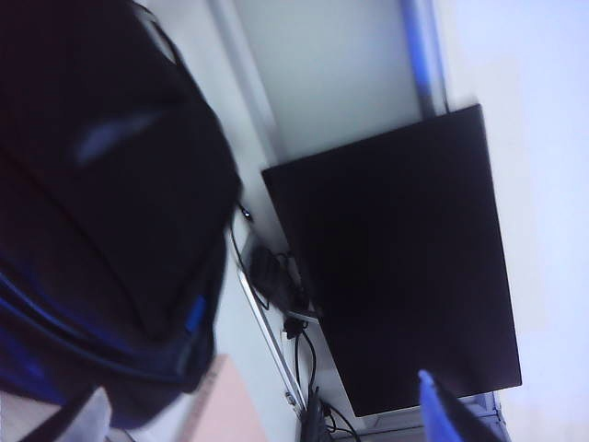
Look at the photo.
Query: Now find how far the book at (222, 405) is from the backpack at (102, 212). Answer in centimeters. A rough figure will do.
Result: approximately 29 cm
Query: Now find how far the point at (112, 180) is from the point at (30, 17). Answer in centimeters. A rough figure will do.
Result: approximately 11 cm
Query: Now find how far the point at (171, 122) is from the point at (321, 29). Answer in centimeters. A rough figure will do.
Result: approximately 35 cm
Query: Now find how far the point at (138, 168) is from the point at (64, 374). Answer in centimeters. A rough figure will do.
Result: approximately 16 cm
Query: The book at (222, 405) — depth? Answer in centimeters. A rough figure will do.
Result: approximately 47 cm
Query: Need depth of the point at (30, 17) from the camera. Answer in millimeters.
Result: approximately 251 mm
